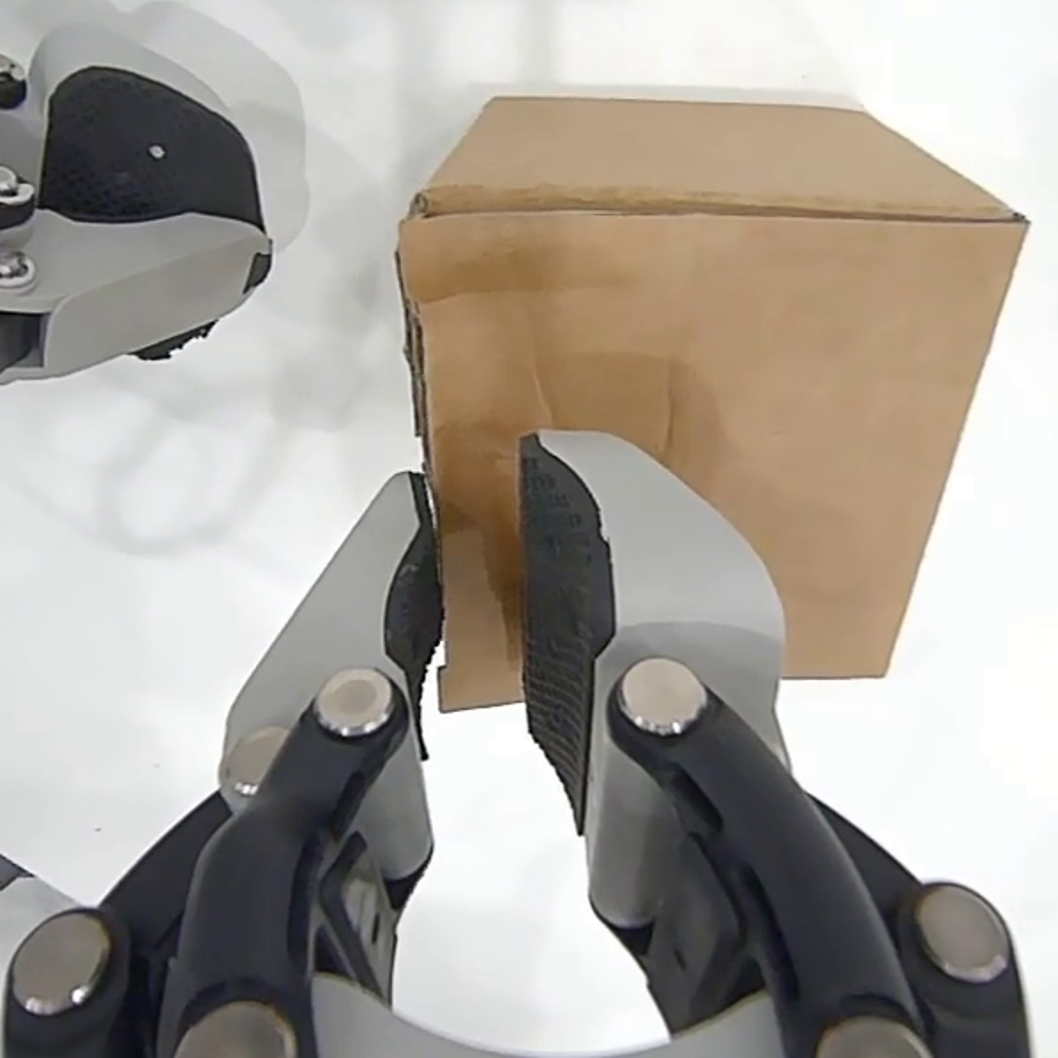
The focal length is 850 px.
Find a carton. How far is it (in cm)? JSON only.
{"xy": [751, 373], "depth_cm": 12.0}
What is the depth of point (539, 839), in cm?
31.4
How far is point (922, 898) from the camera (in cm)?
7.4
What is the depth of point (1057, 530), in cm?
22.7
